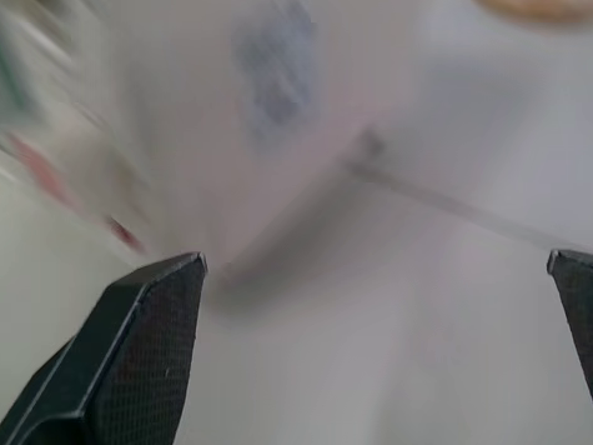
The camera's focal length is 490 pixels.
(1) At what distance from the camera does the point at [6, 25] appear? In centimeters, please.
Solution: Around 13.5 centimeters.
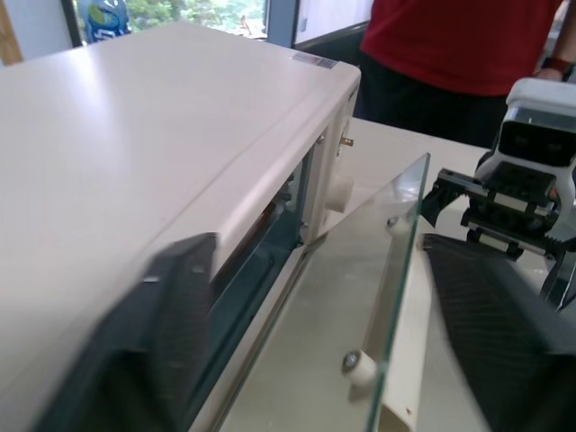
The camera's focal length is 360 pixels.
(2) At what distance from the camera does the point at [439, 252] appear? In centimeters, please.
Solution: Around 9.3 centimeters.
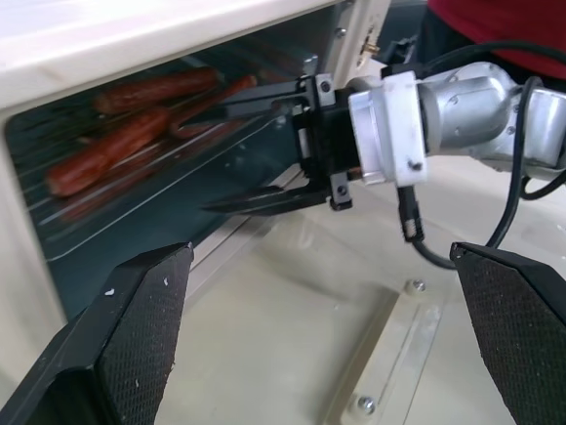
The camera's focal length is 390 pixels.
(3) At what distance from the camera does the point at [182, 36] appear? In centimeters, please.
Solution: Around 13.6 centimeters.
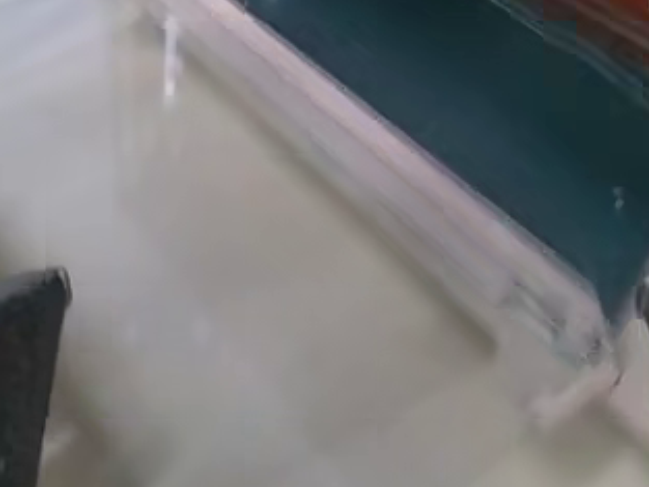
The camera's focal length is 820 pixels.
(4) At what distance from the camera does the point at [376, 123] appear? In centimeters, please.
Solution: Around 25.7 centimeters.
